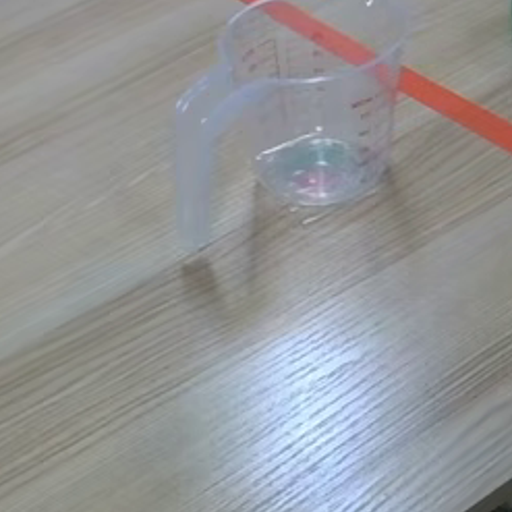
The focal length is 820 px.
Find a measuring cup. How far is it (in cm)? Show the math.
Location: (316, 112)
Edges: (176, 122), (393, 108)
Apparent size = √((393 − 176)² + (122 − 108)²) = 217 px
Real size ≈ 10.9 cm
Distance from the camera = focal length × real size / apparent size = 820 × 10.9 / 217 = 41.2 cm
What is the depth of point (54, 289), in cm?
43.9
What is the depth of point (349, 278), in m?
0.406
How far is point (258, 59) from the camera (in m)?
0.437
